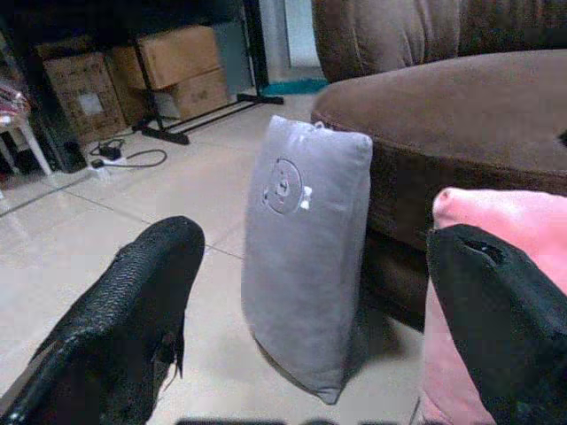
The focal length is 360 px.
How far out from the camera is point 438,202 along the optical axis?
0.382 metres

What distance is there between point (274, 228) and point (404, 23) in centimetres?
51.5

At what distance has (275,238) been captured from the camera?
0.501 m

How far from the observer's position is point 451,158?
431 mm

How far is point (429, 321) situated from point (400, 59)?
0.550 meters

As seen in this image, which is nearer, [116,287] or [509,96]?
[116,287]

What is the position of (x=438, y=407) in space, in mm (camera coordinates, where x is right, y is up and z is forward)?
(168, -219, 406)

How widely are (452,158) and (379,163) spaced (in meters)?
0.102

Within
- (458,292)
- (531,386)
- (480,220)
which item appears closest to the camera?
(531,386)

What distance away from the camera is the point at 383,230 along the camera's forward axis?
57.1cm

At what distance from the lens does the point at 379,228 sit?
57.6 centimetres

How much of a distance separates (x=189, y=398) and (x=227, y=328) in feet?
0.481

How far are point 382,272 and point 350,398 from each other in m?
0.209

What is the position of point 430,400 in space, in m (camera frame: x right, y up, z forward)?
(0.163, -0.217, 0.418)

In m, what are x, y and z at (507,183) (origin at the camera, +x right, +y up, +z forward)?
(0.245, 0.034, 0.405)

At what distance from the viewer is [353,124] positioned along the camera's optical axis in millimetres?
533

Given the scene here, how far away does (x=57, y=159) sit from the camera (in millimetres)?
1491

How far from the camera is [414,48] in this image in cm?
75.1

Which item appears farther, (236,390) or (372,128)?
(236,390)

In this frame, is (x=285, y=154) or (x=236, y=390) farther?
(x=236, y=390)

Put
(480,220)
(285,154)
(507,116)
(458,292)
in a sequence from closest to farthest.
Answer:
(458,292) → (480,220) → (507,116) → (285,154)

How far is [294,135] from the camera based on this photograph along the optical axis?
51.2cm

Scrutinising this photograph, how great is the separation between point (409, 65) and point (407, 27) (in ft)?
0.241
